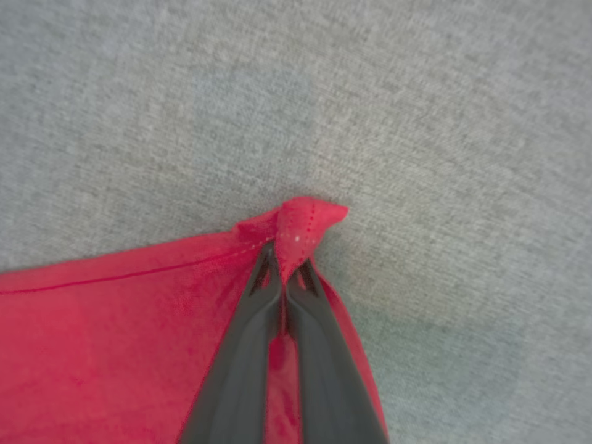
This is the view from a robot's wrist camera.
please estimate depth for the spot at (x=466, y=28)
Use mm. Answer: It's roughly 80 mm from the lens.
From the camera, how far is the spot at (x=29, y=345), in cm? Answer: It's about 9.6 cm away.
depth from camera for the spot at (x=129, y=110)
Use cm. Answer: About 7.8 cm.
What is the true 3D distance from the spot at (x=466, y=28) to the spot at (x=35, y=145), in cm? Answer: 12.2 cm
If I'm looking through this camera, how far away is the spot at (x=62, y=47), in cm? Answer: Maybe 7.3 cm.
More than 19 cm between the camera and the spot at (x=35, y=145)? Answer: No.
